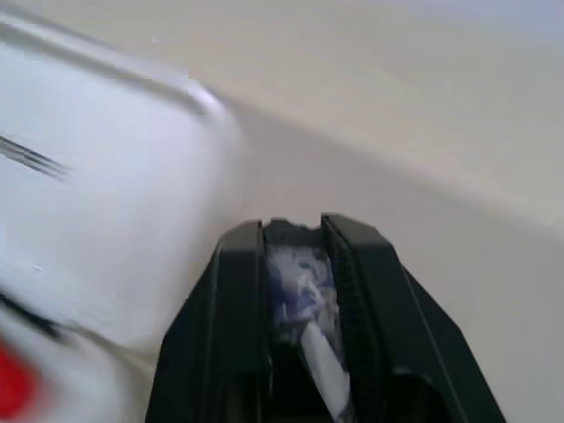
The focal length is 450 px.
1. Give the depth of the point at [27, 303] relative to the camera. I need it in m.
0.181 m.
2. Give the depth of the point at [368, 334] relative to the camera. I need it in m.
0.063 m.
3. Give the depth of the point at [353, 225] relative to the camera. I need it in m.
0.089 m.
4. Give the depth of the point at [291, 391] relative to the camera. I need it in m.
0.068 m.
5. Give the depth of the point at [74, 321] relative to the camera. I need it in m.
0.178 m.
